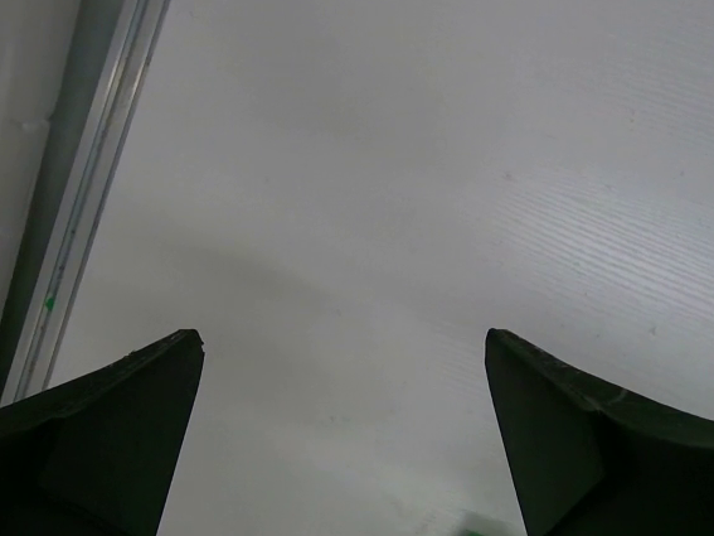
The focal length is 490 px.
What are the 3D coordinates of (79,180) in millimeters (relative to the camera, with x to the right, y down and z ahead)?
(-209, -66, 372)

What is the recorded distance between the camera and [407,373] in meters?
0.323

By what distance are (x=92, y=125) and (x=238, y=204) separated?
0.468 feet

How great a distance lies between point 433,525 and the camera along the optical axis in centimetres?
32.4

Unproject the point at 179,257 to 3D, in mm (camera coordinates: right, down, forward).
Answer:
(-121, -7, 337)

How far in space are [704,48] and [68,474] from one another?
378mm

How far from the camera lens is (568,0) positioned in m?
0.307

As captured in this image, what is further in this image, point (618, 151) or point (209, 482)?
point (209, 482)

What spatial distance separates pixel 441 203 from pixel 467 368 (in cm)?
10.8

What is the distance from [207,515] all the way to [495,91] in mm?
346

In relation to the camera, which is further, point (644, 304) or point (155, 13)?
point (155, 13)

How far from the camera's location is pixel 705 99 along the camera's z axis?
300 mm

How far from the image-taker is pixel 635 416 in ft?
0.259

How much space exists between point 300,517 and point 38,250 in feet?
1.008

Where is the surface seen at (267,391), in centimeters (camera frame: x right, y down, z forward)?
(-6.1, 8.4, 33.3)

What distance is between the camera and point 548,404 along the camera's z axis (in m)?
0.098

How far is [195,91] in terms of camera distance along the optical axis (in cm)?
33.3

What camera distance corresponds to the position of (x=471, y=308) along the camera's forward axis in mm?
318

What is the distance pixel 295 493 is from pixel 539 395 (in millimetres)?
277

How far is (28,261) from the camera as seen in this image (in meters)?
0.418

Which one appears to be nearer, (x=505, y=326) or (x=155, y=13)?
(x=505, y=326)
